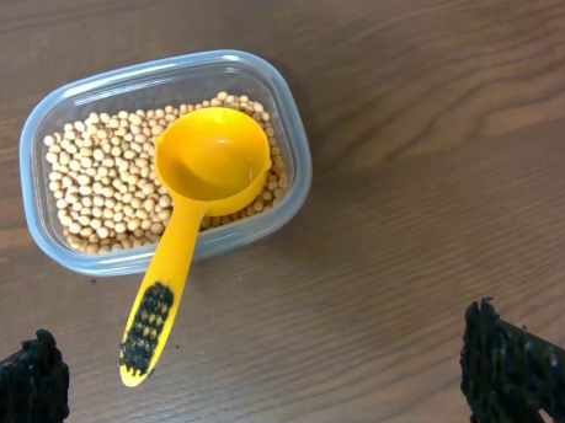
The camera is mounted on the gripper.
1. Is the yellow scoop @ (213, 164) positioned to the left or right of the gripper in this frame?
Left
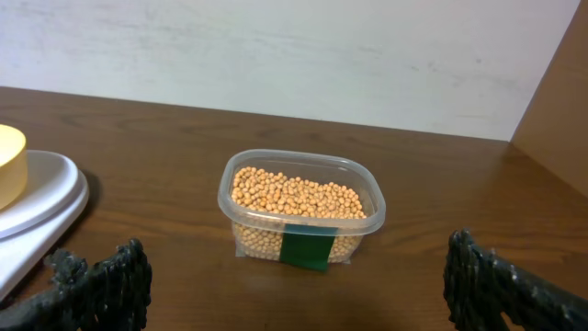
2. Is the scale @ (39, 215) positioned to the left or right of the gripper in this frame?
Left
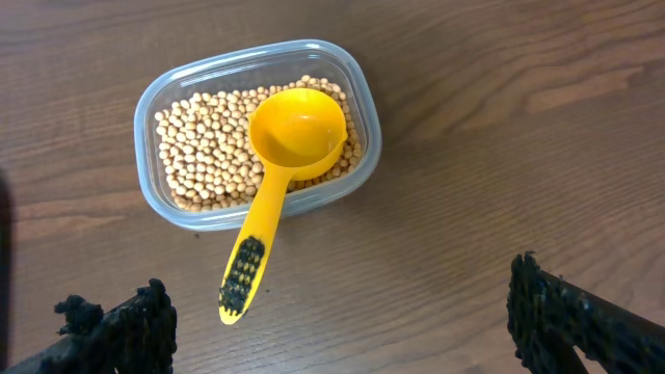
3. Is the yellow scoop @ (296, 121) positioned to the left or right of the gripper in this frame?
Left
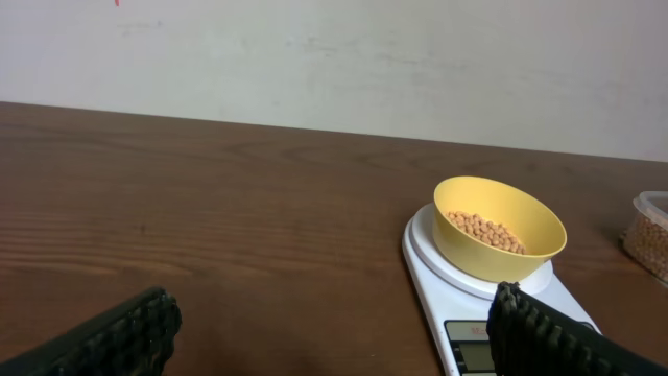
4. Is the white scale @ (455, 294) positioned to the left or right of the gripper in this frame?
Right
